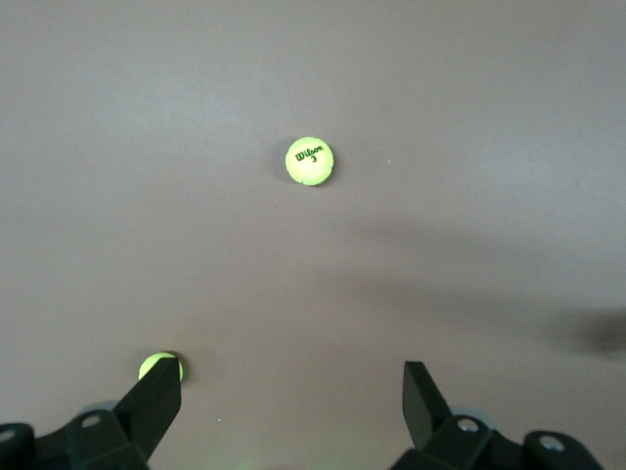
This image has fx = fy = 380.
- I'd like the distance from the camera to point <364, 124>. (in mm) Number only.
= 577
- Tell me the distance from the viewpoint to point <160, 225>. (in mm) Number only.
= 611
- Depth estimate for point <193, 380>, please. (in mm) Number only.
= 659
- How far does point <366, 271> lie from the point of view of this shot? (in mm) Number only.
= 618
- I want the one farther from the camera, point <132, 355> or point <510, 48>.
= point <132, 355>
- Estimate the camera's range to point <40, 292>. (in mm) Number only.
= 634
- Distance from point <510, 48> to point <364, 124>? (in mm) Number only.
= 239
